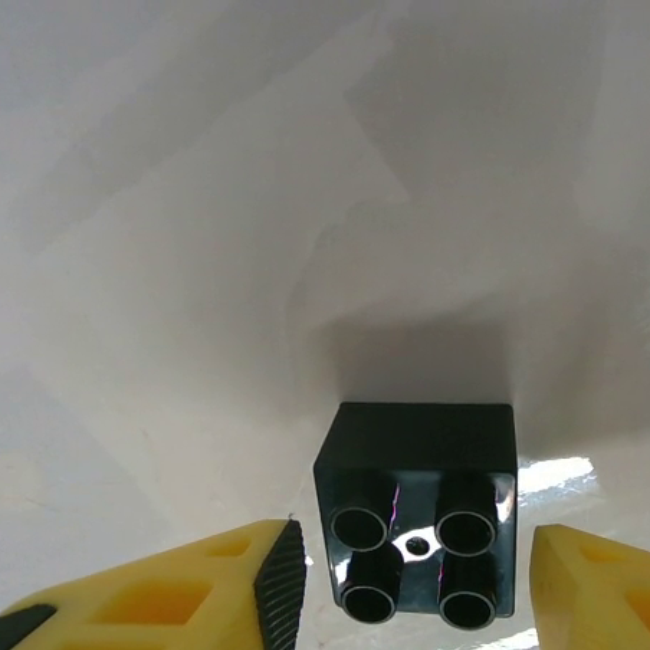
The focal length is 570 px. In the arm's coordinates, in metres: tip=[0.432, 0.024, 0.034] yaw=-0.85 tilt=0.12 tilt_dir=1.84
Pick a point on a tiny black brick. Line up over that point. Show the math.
Tiny black brick: at (420, 504)
Where the gripper would land: (418, 547)
Gap right in the image ≈ 0.001 m
Gap up in the image ≈ 0.011 m
Image right, in the arm's axes = (cos(yaw), sin(yaw)) = (cos(-0.85), sin(-0.85)) = (0.660, -0.751)
Image up, in the arm's axes = (-sin(yaw), cos(yaw)) = (0.751, 0.660)
Move = gap right × image right + gap up × image up = 0.001 × (0.660, -0.751) + 0.011 × (0.751, 0.660) = (0.009, 0.007) m
Goal = tip + move = (0.432, 0.024) + (0.009, 0.007) = (0.441, 0.031) m
Distance to move = √(0.009² + 0.007²) = 0.011 m
Lined up already (within 0.02 m)? 0.011 < 0.02, so yes
